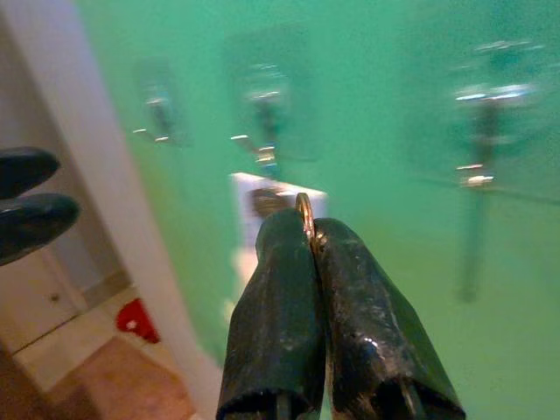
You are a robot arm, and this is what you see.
Which one is more distant from the lens: the surface at (491, 213) or the surface at (262, 73)? -> The surface at (262, 73)
What is the depth value of the surface at (298, 23)? -> 124 millimetres
Based on this photo, what's the distance between the surface at (78, 394) and the surface at (337, 353)? -> 1211 millimetres
Judging by depth only, is the surface at (78, 394) nearer to the viewer than the surface at (382, 183)? Answer yes or no. -> No
How far into the scene is the surface at (337, 353), counting from the camera? -> 61 millimetres
Taking depth into account, what's the distance between the surface at (293, 123) and the surface at (262, 73)? -> 24 millimetres
what is distance of the surface at (293, 123) to the camera -> 148 millimetres
How far is the surface at (491, 213) from the surface at (382, 183)? -> 37 millimetres
